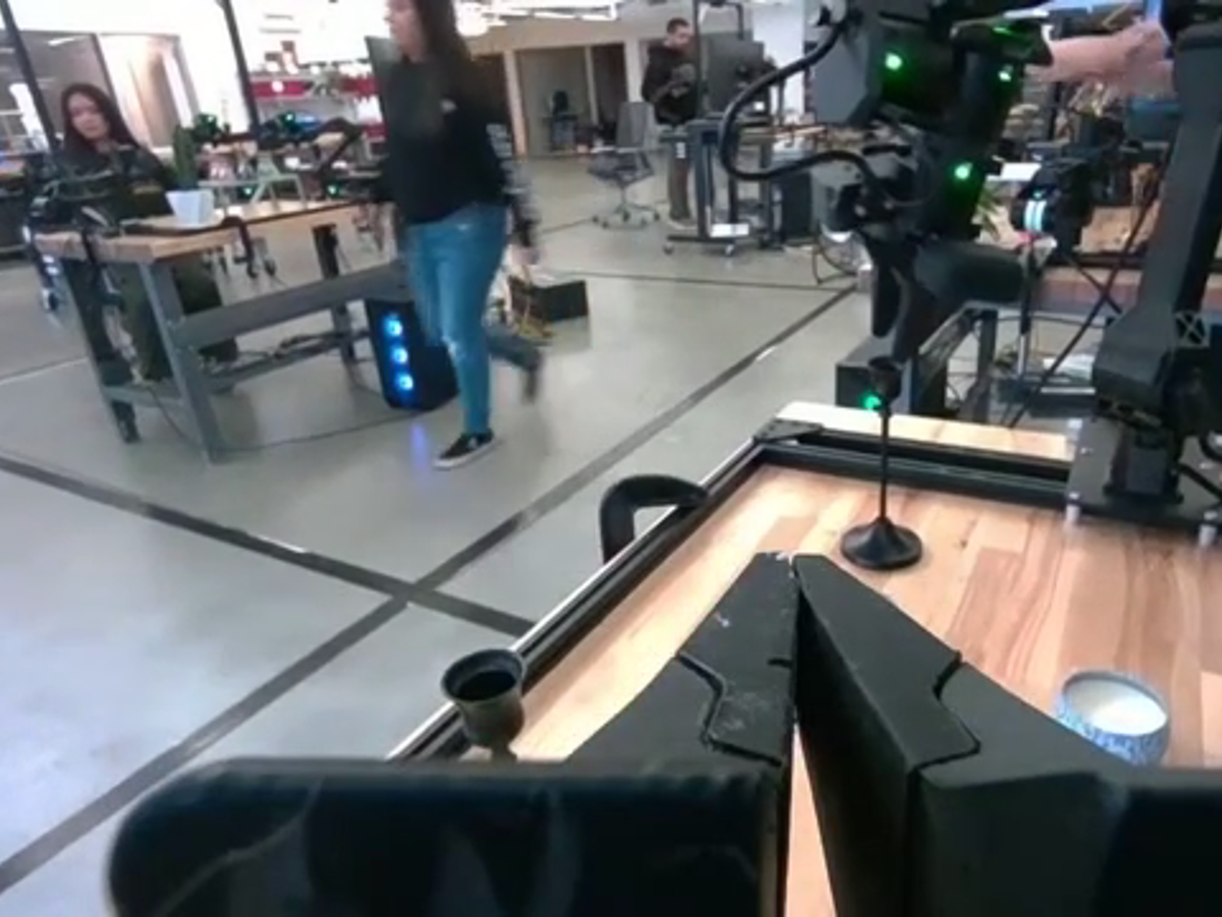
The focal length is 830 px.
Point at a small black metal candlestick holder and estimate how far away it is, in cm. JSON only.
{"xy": [487, 673], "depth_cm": 32.9}
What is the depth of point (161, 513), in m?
2.924
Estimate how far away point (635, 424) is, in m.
3.509
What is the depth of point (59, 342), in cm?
466.0
